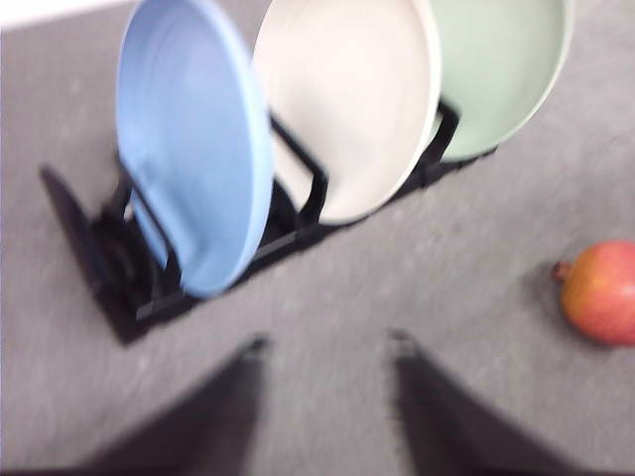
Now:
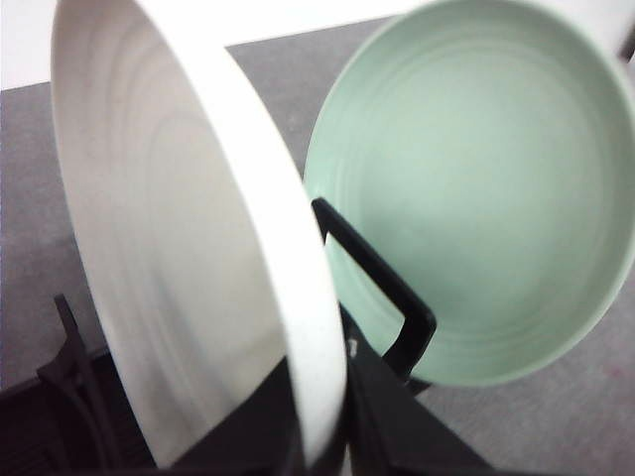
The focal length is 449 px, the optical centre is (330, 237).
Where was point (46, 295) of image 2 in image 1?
hidden
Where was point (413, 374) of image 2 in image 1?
[442, 158]
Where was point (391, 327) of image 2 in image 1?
[428, 136]
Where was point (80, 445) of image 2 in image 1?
hidden
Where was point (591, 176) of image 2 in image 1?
[543, 26]
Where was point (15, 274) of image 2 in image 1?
hidden
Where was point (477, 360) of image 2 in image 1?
[480, 143]
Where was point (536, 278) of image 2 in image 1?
[513, 91]
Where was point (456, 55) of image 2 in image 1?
out of view
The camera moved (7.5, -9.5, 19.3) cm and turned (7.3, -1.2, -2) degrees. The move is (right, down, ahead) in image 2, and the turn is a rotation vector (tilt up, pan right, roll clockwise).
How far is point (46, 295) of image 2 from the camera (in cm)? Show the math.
Match in image 1: hidden, so can't triangulate
Estimated depth ~ 30.1 cm
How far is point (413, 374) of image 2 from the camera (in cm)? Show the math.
Match in image 1: (442, 158)
Lens distortion: small
Without the rotation = (442, 158) rotated by (-7.3, 1.2, 2) degrees = (452, 220)
Parallax in y = 220 - 374 = -154 px
Pixels from centre = 220 - 237 = -17 px
Depth = (focal length * move down - pixels from centre * move ahead) / parallax = (449 * (-9.5) - (-17) * 19.3) / (-154) = (-4265.5 - (-328.1)) / (-154) = -3937.4 / (-154) = 25.6 cm
